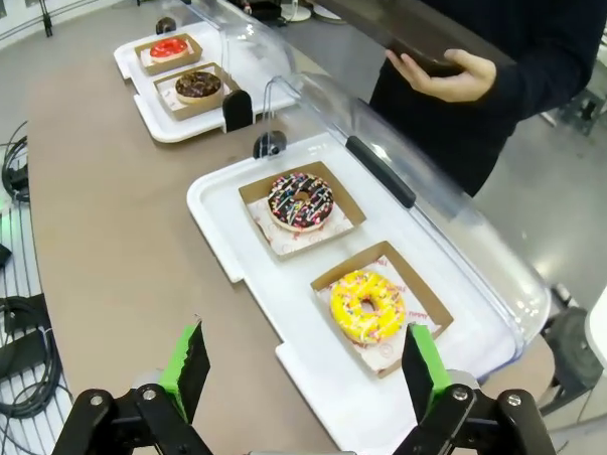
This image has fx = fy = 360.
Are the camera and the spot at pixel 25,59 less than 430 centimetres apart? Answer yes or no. Yes.
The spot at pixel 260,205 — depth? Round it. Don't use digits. Fifty-four centimetres.
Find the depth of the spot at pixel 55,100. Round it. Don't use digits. Sixty-seven centimetres.
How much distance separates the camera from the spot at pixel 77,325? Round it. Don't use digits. Forty centimetres.
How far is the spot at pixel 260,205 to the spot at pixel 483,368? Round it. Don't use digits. Thirty-eight centimetres.
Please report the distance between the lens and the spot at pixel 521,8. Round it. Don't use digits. Forty-three centimetres.
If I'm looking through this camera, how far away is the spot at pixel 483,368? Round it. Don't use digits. Forty centimetres.
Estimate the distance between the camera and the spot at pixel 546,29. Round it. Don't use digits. Forty-two centimetres.
